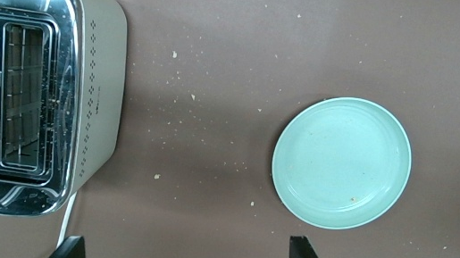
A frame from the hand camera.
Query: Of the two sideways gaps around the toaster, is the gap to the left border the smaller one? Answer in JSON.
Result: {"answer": "yes"}
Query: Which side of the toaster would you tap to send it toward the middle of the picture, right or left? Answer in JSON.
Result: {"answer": "left"}
